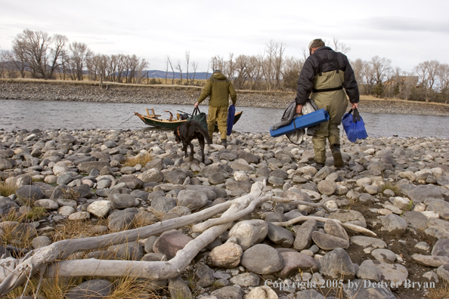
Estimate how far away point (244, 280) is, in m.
2.193
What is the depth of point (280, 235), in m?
2.758
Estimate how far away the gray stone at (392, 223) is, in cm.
308.6
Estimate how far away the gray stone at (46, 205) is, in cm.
342.6
